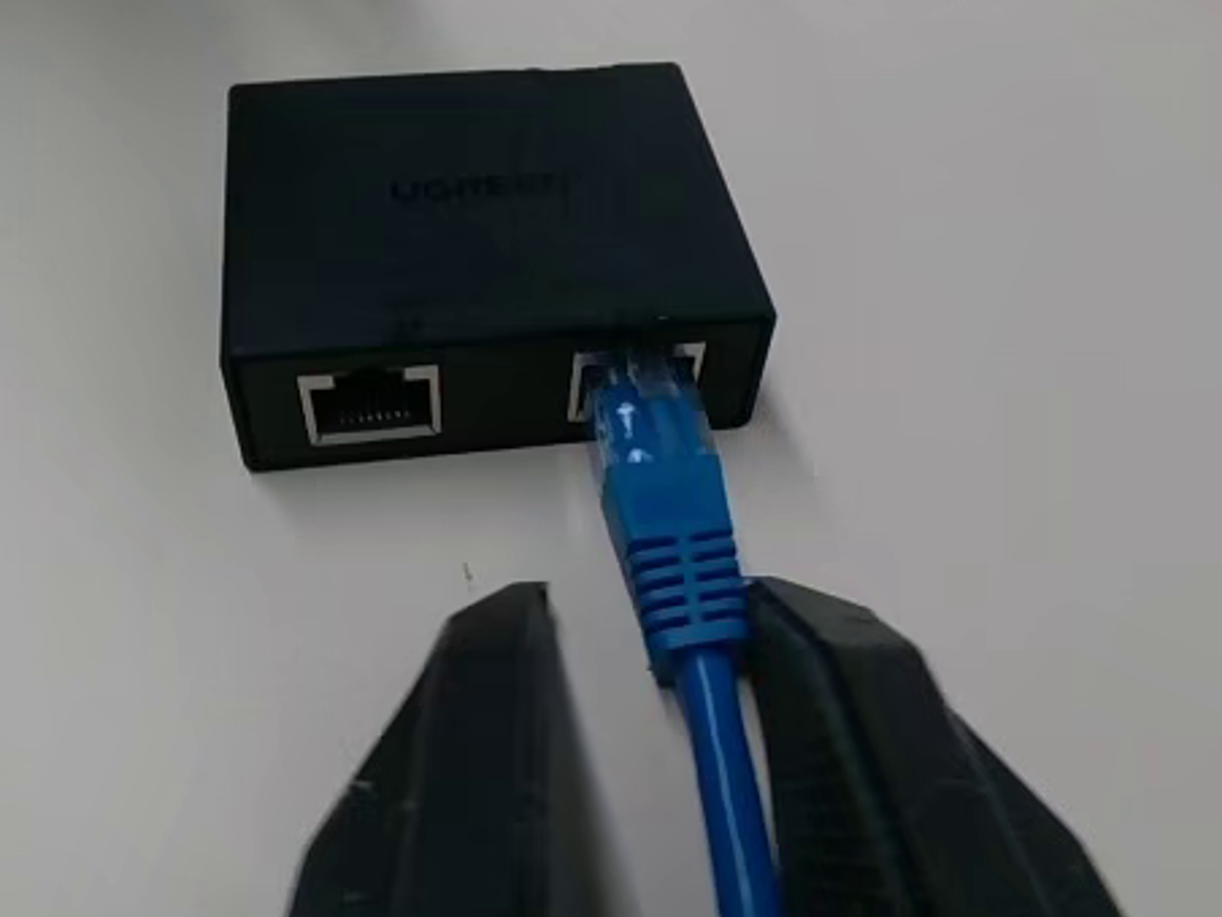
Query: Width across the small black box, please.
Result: The real width of the small black box is roughly 5.5 centimetres.
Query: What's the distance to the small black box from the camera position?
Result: The distance between the lens and the small black box is 11.2 centimetres.
